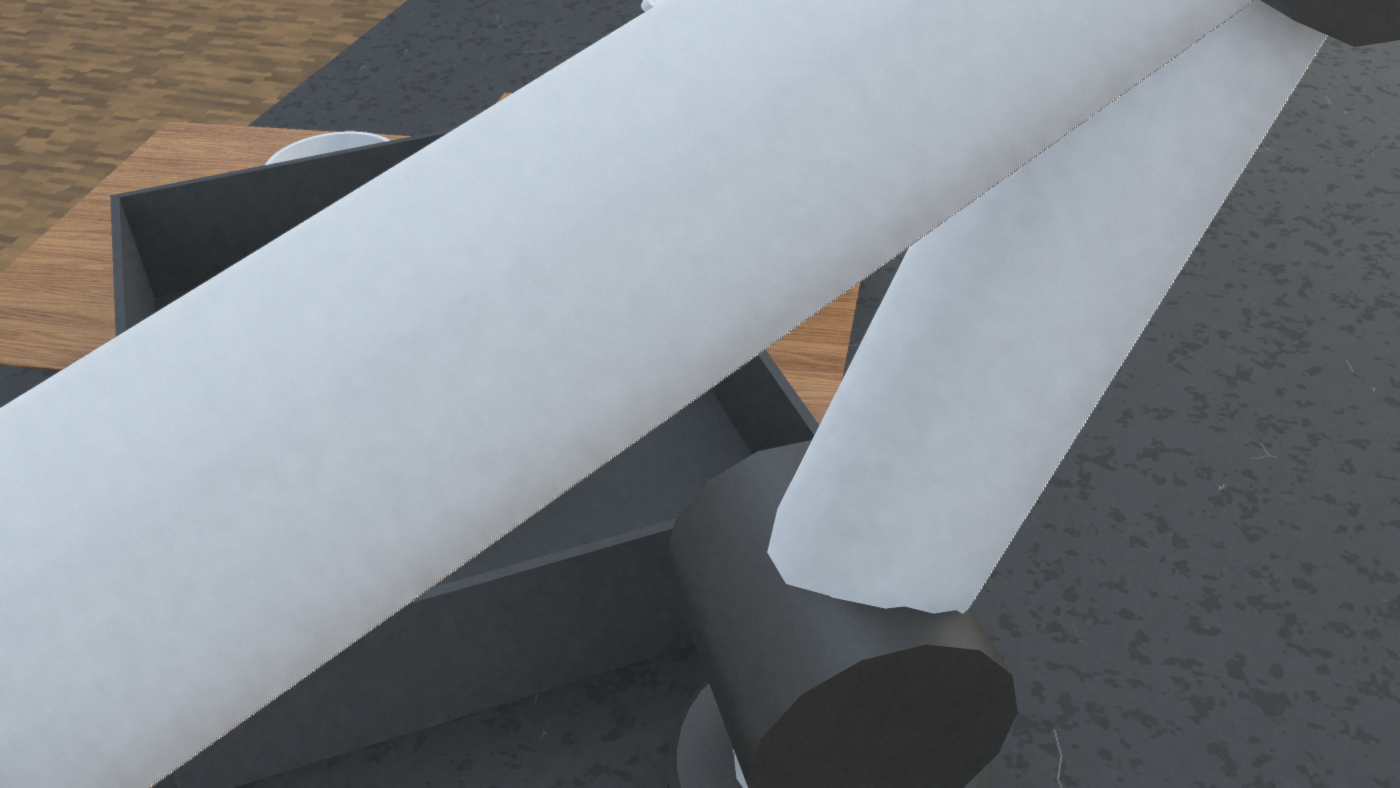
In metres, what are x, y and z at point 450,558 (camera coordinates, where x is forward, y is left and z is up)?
(0.244, 0.046, -0.030)

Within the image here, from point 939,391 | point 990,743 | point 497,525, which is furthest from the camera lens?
point 990,743

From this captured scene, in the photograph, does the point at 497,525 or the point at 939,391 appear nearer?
the point at 497,525

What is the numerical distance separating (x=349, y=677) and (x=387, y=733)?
0.04 metres

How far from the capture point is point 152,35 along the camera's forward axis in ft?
11.40

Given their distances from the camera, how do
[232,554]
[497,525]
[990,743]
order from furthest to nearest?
[990,743]
[497,525]
[232,554]

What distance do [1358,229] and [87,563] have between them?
2.755ft

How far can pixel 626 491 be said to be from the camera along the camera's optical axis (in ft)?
2.22

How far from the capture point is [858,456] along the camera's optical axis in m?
0.40

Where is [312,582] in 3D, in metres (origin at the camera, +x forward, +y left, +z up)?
(0.225, 0.066, -0.032)

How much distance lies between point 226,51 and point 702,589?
3.29m

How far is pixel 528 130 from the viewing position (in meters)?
0.24

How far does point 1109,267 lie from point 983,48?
11.5 centimetres

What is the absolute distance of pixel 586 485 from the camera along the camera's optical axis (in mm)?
682

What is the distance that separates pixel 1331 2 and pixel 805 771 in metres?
0.27

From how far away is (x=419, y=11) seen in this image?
1.20 meters

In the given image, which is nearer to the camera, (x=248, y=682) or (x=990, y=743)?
(x=248, y=682)

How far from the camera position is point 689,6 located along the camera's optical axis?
0.26m

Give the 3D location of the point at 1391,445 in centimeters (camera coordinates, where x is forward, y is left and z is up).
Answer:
(68.9, -36.0, -2.7)

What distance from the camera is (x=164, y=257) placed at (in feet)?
2.70

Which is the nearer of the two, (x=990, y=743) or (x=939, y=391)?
(x=939, y=391)

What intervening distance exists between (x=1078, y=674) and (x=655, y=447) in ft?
0.80

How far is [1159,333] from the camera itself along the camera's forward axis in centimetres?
77.4
